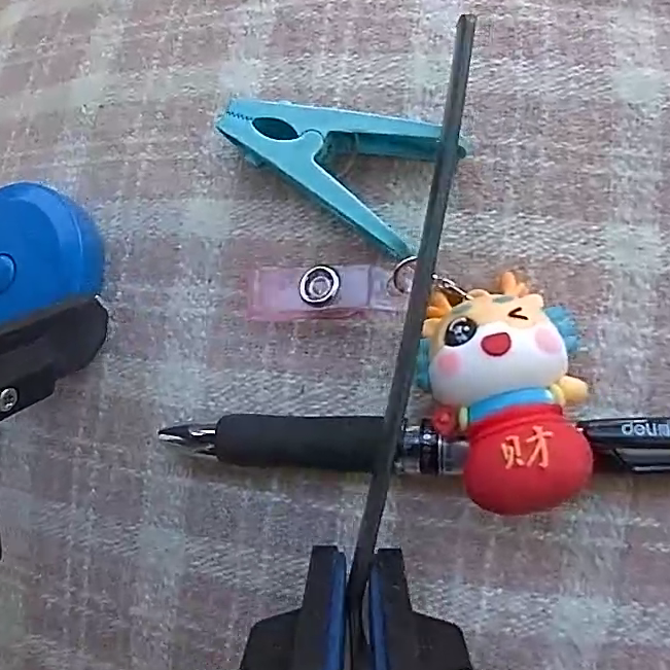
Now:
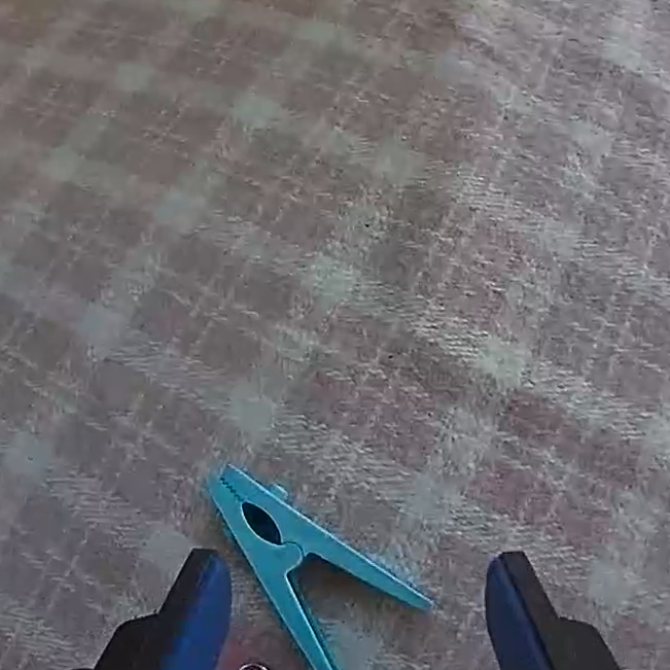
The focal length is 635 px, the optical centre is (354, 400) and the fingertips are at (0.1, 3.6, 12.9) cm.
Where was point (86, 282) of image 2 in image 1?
[64, 69]
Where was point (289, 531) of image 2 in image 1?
[304, 123]
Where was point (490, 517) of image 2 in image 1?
[491, 63]
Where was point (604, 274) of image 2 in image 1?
out of view
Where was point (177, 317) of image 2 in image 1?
[150, 47]
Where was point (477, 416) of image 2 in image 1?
out of view
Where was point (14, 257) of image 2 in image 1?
out of view
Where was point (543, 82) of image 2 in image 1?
out of view
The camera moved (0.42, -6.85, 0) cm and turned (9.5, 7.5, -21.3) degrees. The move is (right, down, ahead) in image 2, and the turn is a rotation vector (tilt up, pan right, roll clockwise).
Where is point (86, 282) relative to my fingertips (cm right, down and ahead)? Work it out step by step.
In image 1: (64, 69)
Lens distortion: too large to triangulate
Depth by eye ≈ 16.2 cm
Right of the camera ≈ -7.4 cm
Down from the camera ≈ -3.3 cm
Offset = (right, down, depth) - fingertips = (-7.4, -3.3, 16.2) - (0.1, 3.6, 12.9) = (-7.5, -6.9, 3.3) cm
If I closed now, would that point be between the fingertips? no
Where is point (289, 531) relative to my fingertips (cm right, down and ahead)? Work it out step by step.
In image 1: (304, 123)
Lens distortion: large, but it has little effect on this depth
Without the rotation = (304, 123) rotated by (-9.5, -7.5, 21.3) degrees = (307, 223)
Shift in y = 223 - 531 = -308 px
Pixels from centre = 223 - 400 = -177 px
Depth = (focal length · move down - pixels from centre · move ahead) / shift = (635 · (-6.85) - (-177) · 0) / (-308) = (-4349.75 - 0) / (-308) = -4349.75 / (-308) = 14.1 cm
Right of the camera = (x - centre x) · depth / focal length = (289 - 354) · 14.1 / 635 = -1.4 cm
Down from the camera = (y - centre y) · depth / focal length = (531 - 400) · 14.1 / 635 = 2.9 cm
Offset = (right, down, depth) - fingertips = (-1.4, 2.9, 14.1) - (0.1, 3.6, 12.9) = (-1.5, -0.7, 1.2) cm
If I closed now, would that point be between the fingertips? maybe
